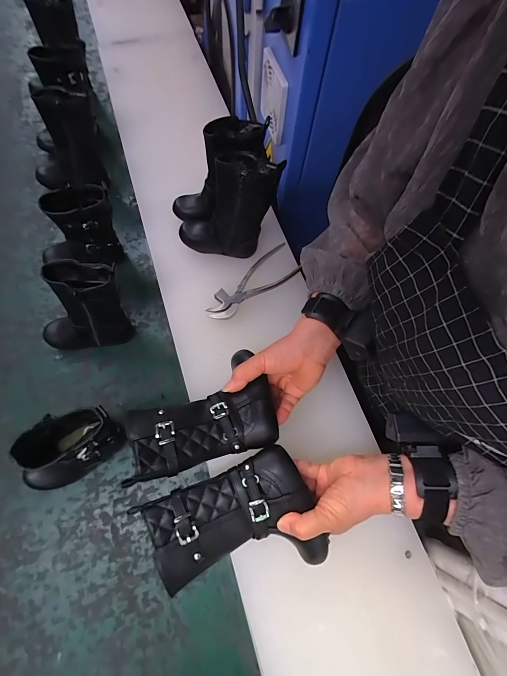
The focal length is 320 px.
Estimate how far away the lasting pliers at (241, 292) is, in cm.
54.3
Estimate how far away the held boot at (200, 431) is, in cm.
37.6
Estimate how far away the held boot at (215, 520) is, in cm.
33.1
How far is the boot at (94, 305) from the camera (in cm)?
48.1
